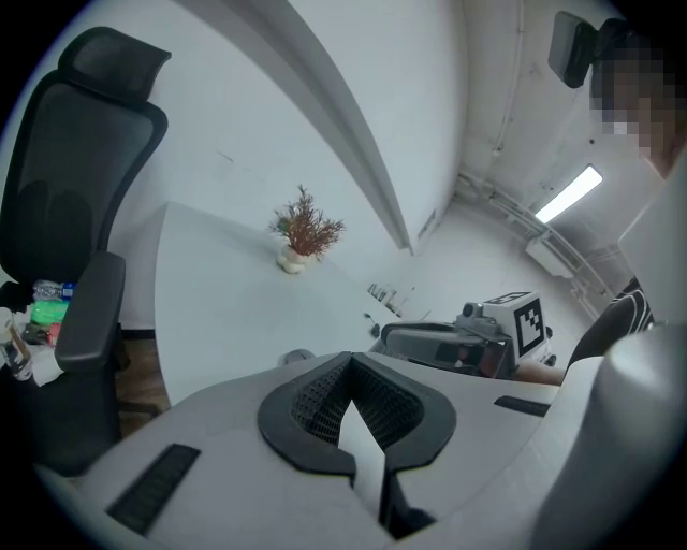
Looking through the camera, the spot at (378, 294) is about 2.84m away.
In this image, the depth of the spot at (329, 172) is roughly 0.82m.
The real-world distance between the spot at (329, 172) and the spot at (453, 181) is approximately 2.60m.
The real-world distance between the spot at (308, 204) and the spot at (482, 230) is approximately 3.67m.
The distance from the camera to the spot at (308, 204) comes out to 0.50m.
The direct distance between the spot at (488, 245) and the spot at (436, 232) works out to 1.11m.
